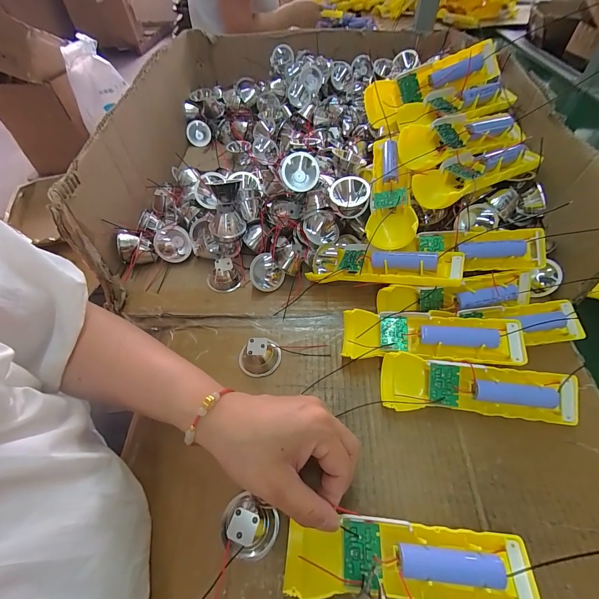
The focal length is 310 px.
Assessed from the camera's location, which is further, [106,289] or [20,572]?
[106,289]

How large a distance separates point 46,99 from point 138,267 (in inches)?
46.78

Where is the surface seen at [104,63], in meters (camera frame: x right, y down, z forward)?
(-0.663, -0.800, 1.065)

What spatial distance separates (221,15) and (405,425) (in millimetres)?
913

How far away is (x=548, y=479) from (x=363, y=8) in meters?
1.235

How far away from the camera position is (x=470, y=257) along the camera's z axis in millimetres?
317

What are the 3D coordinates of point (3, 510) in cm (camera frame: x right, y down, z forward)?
(-14.2, 10.2, 15.1)

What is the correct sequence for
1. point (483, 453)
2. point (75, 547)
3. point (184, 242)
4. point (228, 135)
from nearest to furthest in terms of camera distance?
point (75, 547)
point (483, 453)
point (184, 242)
point (228, 135)

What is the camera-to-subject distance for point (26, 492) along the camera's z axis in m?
0.162

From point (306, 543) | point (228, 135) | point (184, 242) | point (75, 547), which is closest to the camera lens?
point (75, 547)

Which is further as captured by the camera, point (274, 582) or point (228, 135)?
point (228, 135)

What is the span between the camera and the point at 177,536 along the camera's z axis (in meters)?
0.241

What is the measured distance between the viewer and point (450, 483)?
250 millimetres

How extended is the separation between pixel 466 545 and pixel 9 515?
26.7 cm

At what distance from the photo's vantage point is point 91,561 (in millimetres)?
174

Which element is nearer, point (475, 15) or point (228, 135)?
point (228, 135)

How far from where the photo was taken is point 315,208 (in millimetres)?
352

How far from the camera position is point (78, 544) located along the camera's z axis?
6.68 inches

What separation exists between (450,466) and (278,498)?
14.9cm

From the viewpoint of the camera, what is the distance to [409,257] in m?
0.311

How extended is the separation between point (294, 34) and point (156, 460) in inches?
26.15

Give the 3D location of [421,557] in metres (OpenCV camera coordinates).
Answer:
(0.078, 0.166, 0.202)

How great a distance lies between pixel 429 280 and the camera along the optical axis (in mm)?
300
